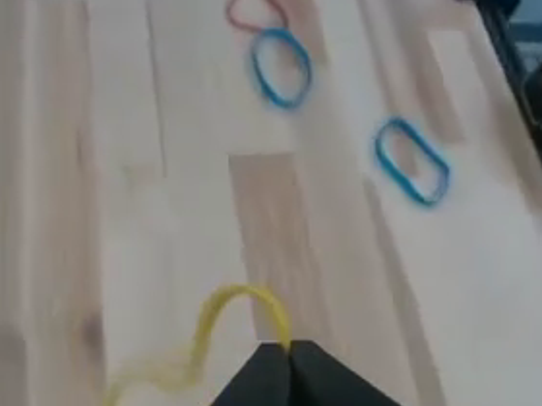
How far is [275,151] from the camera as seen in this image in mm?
437

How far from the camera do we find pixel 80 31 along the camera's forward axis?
1.512 ft

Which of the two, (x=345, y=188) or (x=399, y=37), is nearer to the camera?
(x=345, y=188)

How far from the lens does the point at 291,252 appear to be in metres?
0.399

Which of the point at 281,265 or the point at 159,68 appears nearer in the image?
the point at 281,265

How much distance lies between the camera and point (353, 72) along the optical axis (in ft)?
1.602

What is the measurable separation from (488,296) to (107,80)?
0.972ft

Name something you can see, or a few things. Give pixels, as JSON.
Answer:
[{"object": "thin yellow rubber band", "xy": [190, 368]}]

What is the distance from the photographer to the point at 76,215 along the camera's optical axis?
1.262 feet

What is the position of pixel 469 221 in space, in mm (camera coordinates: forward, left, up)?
(436, -135, -13)

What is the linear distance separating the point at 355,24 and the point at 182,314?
281mm

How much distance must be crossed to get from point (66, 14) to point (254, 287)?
0.252m

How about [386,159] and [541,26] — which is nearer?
[386,159]

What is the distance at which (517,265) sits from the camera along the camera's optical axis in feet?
1.394

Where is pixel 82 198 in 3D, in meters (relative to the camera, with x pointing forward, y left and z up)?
(0.391, 0.119, 0.003)

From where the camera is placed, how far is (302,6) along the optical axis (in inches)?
20.25

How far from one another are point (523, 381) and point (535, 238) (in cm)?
10.5

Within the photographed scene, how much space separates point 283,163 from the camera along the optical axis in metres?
0.433
